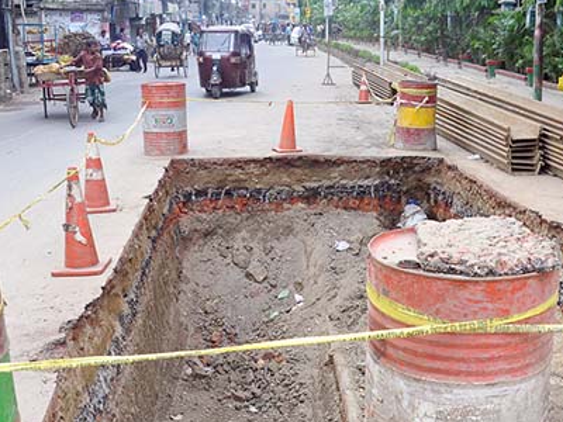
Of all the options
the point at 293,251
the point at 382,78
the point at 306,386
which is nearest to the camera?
the point at 306,386

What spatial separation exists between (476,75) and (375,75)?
5101 millimetres

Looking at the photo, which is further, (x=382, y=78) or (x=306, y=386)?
(x=382, y=78)

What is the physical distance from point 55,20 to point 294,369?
3664cm

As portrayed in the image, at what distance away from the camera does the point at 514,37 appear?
22.3 meters

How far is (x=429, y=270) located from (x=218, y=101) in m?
16.5

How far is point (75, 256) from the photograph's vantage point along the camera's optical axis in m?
5.92

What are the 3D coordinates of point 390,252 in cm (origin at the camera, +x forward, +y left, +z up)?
(271, -39, -15)

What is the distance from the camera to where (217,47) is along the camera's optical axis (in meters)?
19.5

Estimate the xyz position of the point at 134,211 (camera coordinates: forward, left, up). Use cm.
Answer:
(770, 148, -1)

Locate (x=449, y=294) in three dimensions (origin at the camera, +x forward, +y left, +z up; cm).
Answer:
(240, -54, -27)

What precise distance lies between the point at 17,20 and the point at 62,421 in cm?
2164

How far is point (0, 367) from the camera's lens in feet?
8.86

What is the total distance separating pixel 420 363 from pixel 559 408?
9.63 feet

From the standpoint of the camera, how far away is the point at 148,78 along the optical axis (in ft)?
93.8

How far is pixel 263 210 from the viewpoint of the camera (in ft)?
34.0

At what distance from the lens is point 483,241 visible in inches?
101

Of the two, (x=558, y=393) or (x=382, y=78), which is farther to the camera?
(x=382, y=78)

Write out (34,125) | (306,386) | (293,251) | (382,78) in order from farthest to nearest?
(382,78), (34,125), (293,251), (306,386)

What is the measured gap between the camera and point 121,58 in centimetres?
3166

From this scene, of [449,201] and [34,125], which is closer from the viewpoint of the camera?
[449,201]

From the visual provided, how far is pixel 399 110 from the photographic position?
10891 millimetres

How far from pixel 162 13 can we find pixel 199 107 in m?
49.9
